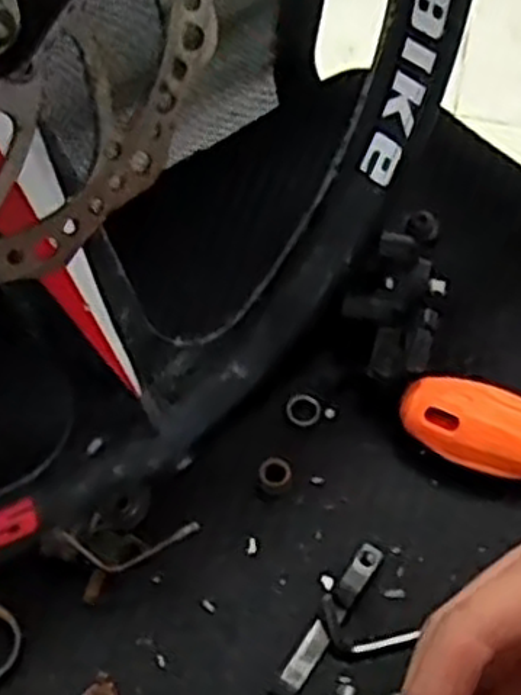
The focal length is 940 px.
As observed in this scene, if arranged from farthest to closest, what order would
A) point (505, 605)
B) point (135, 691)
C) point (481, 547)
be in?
point (481, 547)
point (135, 691)
point (505, 605)

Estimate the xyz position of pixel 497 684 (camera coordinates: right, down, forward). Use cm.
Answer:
(7.0, 9.9, 27.1)

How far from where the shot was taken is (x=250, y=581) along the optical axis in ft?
1.149

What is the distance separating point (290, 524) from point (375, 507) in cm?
3.5

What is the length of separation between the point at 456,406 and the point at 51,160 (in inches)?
6.85

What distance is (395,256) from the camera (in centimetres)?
38.3

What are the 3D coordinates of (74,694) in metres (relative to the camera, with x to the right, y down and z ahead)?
(-0.066, 0.122, 0.322)

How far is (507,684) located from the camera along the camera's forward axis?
0.271m

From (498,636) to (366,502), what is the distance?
0.431ft

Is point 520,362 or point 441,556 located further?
point 520,362

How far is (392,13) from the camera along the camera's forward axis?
1.170ft

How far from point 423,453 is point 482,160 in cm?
17.9

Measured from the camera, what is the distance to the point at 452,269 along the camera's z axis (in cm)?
43.1

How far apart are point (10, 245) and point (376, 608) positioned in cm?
18.9

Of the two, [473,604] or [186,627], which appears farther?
[186,627]

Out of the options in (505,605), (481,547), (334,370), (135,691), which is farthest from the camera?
(334,370)

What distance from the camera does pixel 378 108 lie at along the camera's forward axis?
0.370m

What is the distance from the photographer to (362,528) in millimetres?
363

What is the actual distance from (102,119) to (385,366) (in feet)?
0.539

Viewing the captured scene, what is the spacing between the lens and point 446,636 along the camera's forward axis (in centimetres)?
24.6

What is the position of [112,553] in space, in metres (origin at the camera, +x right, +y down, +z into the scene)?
(-0.055, 0.076, 0.342)

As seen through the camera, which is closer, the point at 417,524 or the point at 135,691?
the point at 135,691

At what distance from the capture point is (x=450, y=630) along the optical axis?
0.246m
